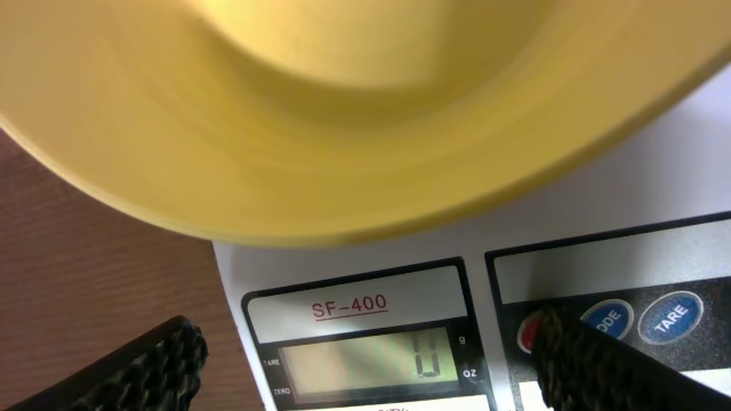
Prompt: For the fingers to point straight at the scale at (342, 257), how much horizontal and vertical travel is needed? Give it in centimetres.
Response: left by 0.7 centimeters; up by 1.4 centimeters

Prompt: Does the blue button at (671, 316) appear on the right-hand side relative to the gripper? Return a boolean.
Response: true

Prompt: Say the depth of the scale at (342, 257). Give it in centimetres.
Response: 10.4 centimeters

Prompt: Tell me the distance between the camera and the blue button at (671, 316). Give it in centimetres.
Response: 8.9 centimeters

